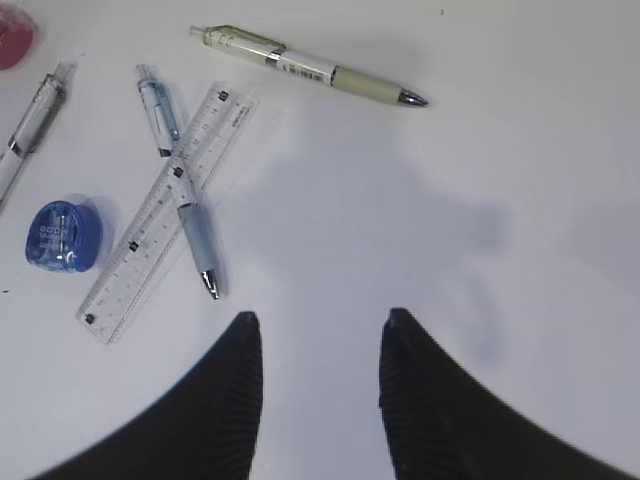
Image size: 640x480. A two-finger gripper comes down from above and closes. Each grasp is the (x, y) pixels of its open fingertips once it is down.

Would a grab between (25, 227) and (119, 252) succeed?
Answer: Yes

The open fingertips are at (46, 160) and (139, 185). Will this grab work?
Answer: No

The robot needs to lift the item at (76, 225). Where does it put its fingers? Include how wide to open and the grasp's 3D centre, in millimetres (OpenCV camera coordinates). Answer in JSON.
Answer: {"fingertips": [[51, 307], [87, 170]], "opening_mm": 83, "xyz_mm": [-148, 10, 292]}

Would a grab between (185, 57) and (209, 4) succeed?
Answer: No

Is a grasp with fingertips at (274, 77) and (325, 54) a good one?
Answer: No

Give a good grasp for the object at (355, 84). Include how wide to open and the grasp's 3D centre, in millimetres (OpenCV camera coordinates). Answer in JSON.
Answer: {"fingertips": [[288, 94], [313, 38]], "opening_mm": 36, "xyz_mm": [-12, -89, 284]}

